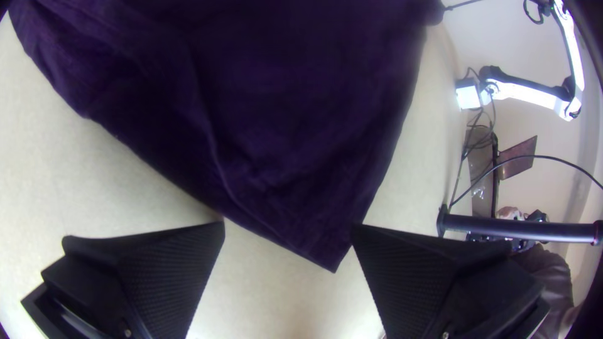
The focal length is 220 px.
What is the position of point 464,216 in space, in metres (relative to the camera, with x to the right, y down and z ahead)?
(0.280, 0.068, 0.250)

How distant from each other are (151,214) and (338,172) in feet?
0.401

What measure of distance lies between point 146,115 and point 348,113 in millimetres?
136

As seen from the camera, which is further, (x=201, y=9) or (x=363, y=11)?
(x=363, y=11)

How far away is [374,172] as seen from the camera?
0.178 meters

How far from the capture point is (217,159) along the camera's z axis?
0.110 meters

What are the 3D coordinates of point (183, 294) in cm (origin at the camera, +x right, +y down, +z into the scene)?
(-4.0, 4.7, 6.8)

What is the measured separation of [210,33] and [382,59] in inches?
6.59

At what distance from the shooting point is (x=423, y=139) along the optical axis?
242 mm

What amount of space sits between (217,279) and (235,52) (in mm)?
136

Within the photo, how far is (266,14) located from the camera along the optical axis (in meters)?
0.120

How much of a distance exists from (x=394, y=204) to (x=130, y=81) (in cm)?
23.9

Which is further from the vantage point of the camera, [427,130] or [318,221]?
[427,130]

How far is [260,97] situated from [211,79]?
1.20 inches

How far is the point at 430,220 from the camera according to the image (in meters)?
0.259

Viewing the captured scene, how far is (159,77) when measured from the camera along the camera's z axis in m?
0.093

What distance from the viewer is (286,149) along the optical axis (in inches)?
4.95

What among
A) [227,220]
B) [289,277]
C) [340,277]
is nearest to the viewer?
[227,220]

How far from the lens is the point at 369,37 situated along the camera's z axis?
0.574 feet

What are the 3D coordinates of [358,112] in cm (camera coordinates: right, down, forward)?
(5.9, -5.0, 16.4)

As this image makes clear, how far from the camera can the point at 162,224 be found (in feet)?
0.327

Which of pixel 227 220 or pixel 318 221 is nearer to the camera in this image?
pixel 227 220

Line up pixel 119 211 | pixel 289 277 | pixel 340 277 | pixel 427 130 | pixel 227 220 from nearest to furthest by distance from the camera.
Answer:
pixel 119 211, pixel 227 220, pixel 289 277, pixel 340 277, pixel 427 130
